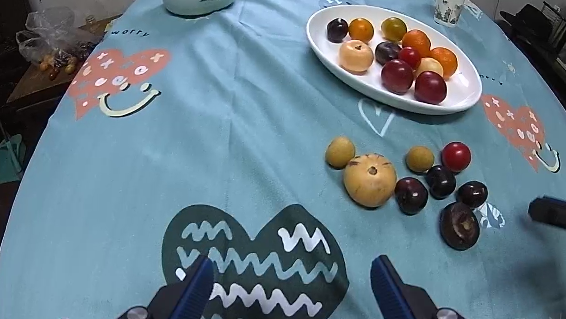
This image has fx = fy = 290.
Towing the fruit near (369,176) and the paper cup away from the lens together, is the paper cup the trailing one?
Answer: no
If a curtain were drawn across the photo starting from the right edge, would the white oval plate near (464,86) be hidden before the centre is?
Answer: yes
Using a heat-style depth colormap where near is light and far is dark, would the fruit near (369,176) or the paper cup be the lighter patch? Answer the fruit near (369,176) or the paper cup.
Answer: the fruit
